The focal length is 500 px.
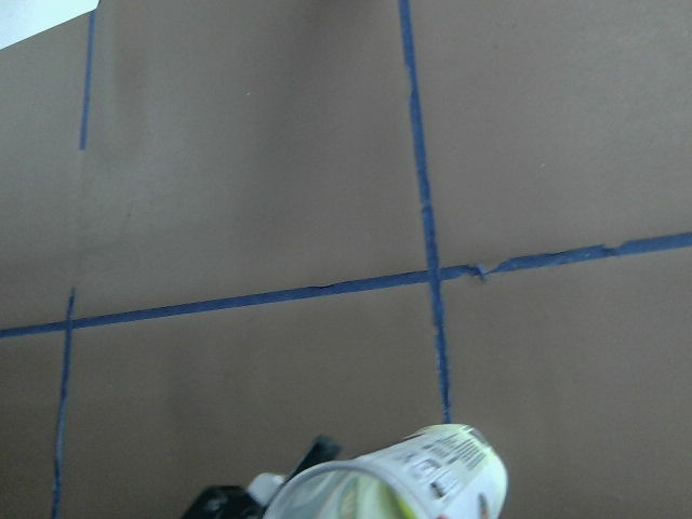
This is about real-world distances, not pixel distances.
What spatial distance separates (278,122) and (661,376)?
1.264ft

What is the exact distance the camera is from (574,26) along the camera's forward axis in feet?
1.32

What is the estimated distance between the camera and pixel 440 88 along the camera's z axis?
43.6 centimetres

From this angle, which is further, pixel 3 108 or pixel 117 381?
pixel 3 108

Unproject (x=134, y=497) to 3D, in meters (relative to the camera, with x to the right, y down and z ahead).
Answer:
(-0.200, 0.226, 0.468)

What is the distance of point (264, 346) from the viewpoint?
0.45 m

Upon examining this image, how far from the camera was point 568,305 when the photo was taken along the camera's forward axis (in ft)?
1.19

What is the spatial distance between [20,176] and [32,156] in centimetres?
3.1

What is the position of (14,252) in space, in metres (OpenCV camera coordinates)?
(-0.401, -0.006, 0.601)

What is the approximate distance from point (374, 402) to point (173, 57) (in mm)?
439

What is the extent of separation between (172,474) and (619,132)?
0.47 m

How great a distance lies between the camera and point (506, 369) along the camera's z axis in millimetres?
371

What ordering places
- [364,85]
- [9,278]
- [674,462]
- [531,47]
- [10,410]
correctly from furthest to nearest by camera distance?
[9,278] → [10,410] → [364,85] → [531,47] → [674,462]

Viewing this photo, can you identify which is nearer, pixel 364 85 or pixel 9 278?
pixel 364 85

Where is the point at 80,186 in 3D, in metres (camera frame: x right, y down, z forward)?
(-0.310, -0.083, 0.581)

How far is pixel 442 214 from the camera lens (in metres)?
0.41

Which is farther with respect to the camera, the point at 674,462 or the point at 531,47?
the point at 531,47

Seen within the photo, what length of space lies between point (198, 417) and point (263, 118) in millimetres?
295

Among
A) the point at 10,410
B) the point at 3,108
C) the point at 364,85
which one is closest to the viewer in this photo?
the point at 364,85

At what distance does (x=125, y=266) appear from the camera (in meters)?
0.53

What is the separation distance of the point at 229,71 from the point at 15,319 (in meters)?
0.38

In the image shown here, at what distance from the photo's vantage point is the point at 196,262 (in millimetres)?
497

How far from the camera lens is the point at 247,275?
472mm
